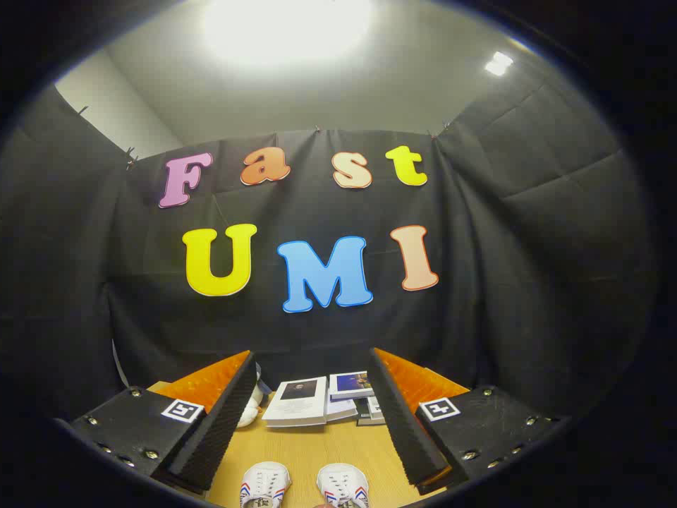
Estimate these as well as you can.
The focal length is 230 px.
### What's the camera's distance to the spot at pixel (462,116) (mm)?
Around 885 millimeters.

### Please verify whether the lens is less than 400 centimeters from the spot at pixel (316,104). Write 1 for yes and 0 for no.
1

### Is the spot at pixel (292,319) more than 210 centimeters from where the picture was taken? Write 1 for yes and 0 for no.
0

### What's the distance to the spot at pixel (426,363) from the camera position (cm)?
Maybe 86.5 centimeters.

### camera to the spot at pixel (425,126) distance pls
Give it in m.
2.168 meters.

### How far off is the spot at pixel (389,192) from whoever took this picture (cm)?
Looks like 102.6 centimeters.

